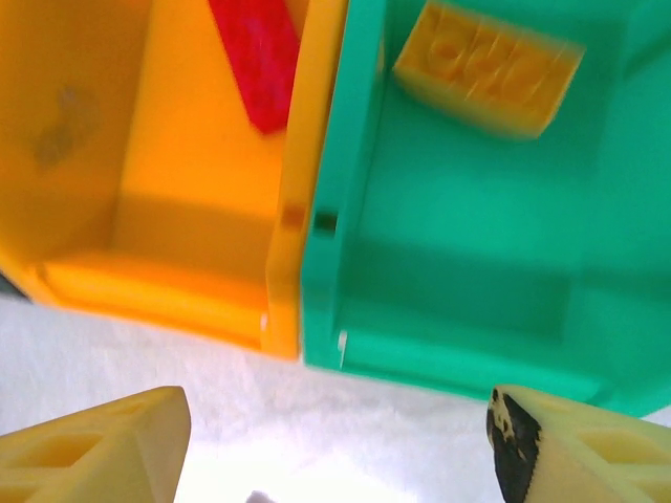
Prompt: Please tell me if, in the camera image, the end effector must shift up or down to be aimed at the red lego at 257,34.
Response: up

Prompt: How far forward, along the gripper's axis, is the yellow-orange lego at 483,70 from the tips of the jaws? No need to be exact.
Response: 0.11 m

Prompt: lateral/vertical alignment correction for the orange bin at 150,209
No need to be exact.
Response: 0.09 m left, 0.00 m up

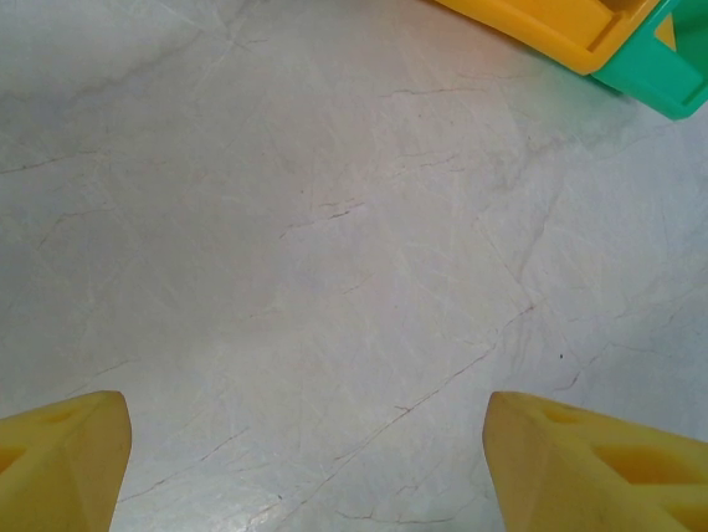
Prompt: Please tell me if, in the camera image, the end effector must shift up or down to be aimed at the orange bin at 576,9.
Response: up

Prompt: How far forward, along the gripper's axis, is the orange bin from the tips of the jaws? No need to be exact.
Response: 0.16 m

